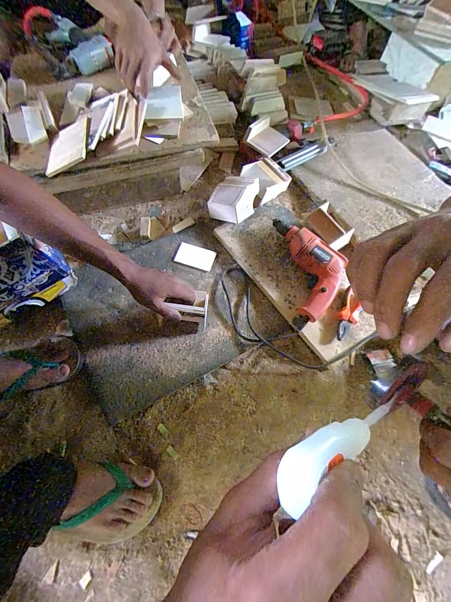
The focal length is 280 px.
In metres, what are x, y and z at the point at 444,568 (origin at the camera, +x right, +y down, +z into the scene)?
(0.394, 0.481, 0.504)

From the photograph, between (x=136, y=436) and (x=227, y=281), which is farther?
(x=227, y=281)

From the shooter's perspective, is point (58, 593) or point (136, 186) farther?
point (136, 186)

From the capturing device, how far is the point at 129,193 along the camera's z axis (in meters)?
0.746

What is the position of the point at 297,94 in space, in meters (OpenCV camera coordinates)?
(0.257, -0.740, 1.008)

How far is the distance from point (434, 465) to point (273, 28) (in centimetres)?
163.4

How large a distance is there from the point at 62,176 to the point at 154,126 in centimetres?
23.5

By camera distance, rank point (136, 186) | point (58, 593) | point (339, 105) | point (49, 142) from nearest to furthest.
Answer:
point (58, 593) < point (49, 142) < point (136, 186) < point (339, 105)

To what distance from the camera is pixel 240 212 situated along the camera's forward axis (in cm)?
71.4

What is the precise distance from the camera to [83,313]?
62.2cm

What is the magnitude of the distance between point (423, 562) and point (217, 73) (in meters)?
1.366

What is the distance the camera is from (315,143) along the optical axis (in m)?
0.867

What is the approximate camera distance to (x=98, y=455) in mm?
523

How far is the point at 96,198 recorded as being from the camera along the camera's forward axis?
0.722 m

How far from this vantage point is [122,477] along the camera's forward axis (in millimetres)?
504

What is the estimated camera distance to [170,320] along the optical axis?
0.626 metres

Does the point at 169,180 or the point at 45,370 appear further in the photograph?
the point at 169,180

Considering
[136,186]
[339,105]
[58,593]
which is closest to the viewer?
[58,593]

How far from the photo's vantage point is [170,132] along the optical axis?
635 millimetres

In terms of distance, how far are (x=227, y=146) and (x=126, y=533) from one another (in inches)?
38.00

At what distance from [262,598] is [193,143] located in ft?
2.380

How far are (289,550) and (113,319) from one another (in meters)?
0.592

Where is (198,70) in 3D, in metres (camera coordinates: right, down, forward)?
(-0.097, -0.823, 1.005)
